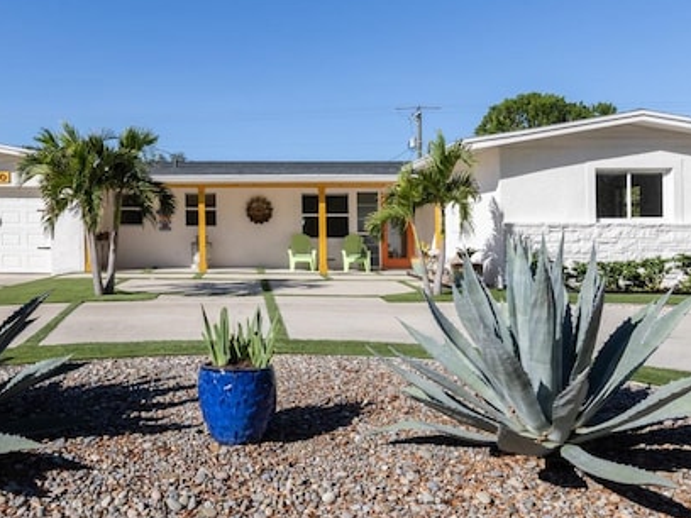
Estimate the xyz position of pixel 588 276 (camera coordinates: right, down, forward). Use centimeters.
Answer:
(127, 9, 334)

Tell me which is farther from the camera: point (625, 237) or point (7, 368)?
point (625, 237)

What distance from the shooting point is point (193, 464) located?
3149 mm

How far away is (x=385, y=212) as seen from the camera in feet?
40.6

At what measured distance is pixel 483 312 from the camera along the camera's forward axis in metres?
3.49

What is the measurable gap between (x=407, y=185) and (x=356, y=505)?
31.6 feet

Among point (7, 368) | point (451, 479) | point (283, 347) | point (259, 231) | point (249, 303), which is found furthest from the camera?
point (259, 231)

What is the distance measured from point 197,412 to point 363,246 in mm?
14470

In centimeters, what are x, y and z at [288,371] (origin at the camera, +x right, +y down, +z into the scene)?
(-47, 93, 516)

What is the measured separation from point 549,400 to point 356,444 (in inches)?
41.8

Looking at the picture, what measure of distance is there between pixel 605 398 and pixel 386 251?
16.1 metres

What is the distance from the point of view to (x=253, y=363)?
3622 mm

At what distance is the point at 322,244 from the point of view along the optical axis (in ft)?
55.6

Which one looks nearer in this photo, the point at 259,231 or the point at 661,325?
the point at 661,325

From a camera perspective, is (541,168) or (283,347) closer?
(283,347)

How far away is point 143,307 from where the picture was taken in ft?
32.1

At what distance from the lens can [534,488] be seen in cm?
293

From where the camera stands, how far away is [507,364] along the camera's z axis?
9.40 feet

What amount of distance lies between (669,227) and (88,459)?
13.4 metres

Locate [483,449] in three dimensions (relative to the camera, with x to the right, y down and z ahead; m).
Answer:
(0.72, 1.00, 3.32)

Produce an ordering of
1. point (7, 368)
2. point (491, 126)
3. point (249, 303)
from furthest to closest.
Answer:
point (491, 126) > point (249, 303) > point (7, 368)

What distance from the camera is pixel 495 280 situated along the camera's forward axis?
554 inches

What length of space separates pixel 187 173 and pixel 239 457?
52.1ft
